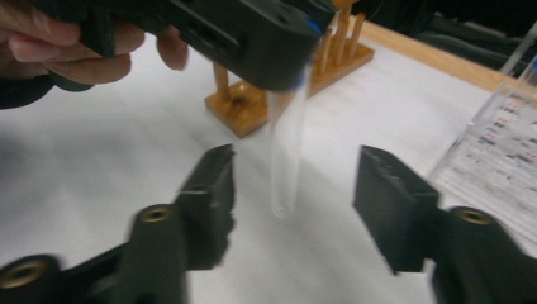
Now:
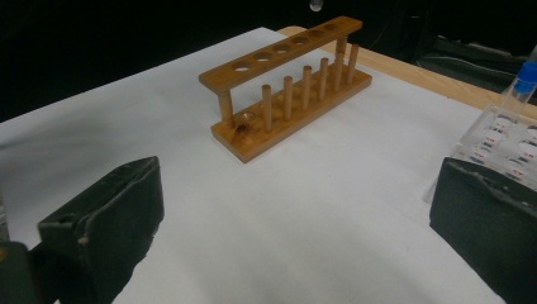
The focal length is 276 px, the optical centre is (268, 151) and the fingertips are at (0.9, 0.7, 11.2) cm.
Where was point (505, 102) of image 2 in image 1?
[519, 82]
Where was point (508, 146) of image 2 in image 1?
[520, 127]
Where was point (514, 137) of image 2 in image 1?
[526, 118]
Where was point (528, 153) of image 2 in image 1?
out of view
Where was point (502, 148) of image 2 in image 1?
[514, 129]
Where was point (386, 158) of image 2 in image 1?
[388, 137]
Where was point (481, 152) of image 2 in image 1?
[493, 133]
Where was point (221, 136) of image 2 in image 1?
[215, 108]
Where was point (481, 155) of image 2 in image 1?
[493, 135]
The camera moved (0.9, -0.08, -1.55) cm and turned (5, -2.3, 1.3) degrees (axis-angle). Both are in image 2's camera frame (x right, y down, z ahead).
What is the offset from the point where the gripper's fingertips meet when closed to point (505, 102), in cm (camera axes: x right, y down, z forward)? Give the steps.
Same point in image 1: (519, 82)
Lens distortion: small
With the camera's turn undone = (519, 82) rotated by (-5, 2.3, -1.3) degrees = (533, 99)
Shift in x = 533 - 505 = 28 px
Pixels from centre = 533 - 268 = 265 px
Depth = (focal length * move right - pixels from centre * move ahead) / shift = (276 * 0.9 - 265 * (-1.55)) / 28 = (248.4 - (-410.75)) / 28 = 659.15 / 28 = 23.5 cm
Right of the camera ≈ 20.4 cm
Down from the camera ≈ -4.2 cm
From the fingertips = (right, down, depth) - fingertips = (20.4, -4.2, 23.5) - (0.9, 0.7, 11.2) = (19.5, -4.9, 12.3) cm
Would closing now pinch that exact spot? no
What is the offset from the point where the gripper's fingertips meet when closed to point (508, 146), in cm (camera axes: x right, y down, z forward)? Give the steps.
Same point in image 1: (520, 127)
Lens distortion: small
With the camera's turn undone = (520, 127) rotated by (-5, 2.3, -1.3) degrees = (539, 145)
Shift in x = 539 - 508 = 31 px
Pixels from centre = 539 - 268 = 271 px
Depth = (focal length * move right - pixels from centre * move ahead) / shift = (276 * 0.9 - 271 * (-1.55)) / 31 = (248.4 - (-420.05)) / 31 = 668.45 / 31 = 21.6 cm
Right of the camera ≈ 19.0 cm
Down from the camera ≈ -0.4 cm
From the fingertips = (right, down, depth) - fingertips = (19.0, -0.4, 21.6) - (0.9, 0.7, 11.2) = (18.1, -1.1, 10.4) cm
Would closing now pinch that exact spot? no
